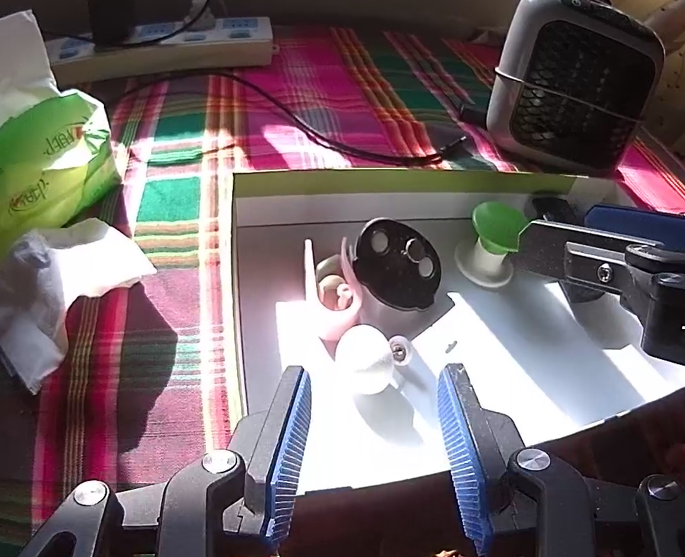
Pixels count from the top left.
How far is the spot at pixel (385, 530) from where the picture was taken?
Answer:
0.140m.
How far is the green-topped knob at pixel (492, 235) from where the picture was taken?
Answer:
0.202m.
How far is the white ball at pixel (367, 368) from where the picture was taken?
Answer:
0.160m.
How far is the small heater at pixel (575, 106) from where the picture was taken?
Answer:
0.260m.
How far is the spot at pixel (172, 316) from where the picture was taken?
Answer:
0.189m.
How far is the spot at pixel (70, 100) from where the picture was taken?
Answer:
0.211m.
